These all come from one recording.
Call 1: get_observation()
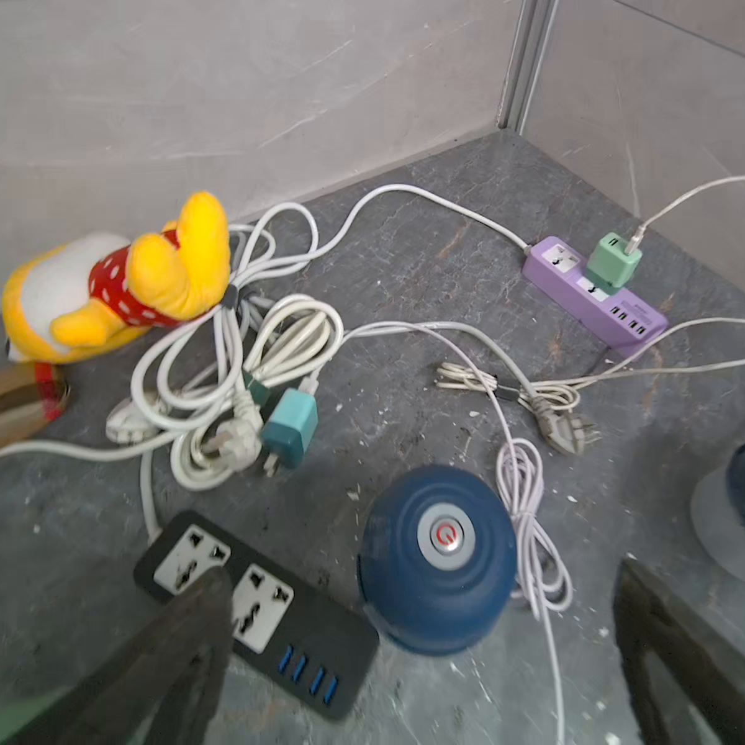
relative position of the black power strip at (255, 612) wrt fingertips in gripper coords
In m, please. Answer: Left by 0.102 m / down by 0.158 m / forward by 0.099 m.
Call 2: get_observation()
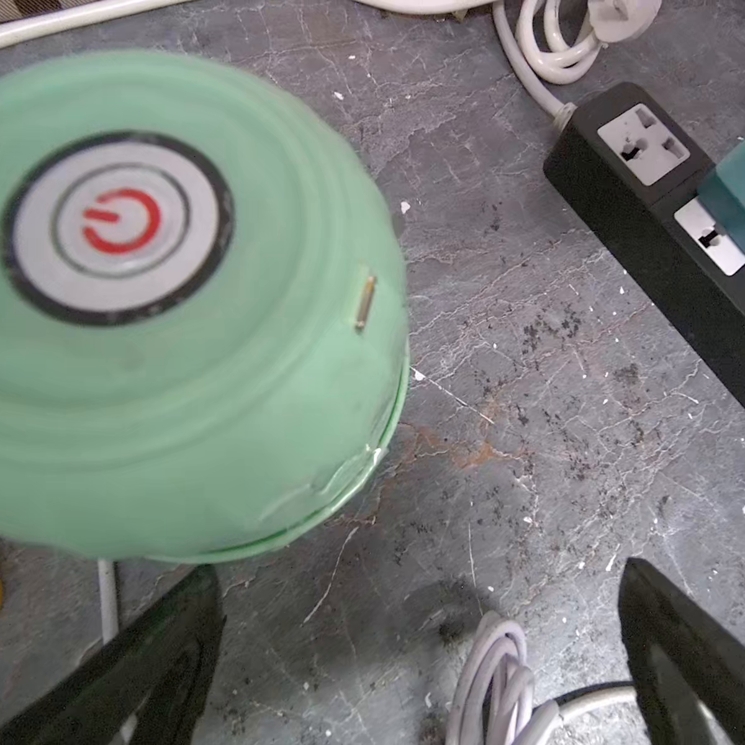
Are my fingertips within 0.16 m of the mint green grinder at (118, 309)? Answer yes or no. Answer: Yes.
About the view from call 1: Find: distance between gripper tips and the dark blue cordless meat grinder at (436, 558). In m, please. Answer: Approximately 0.115 m.
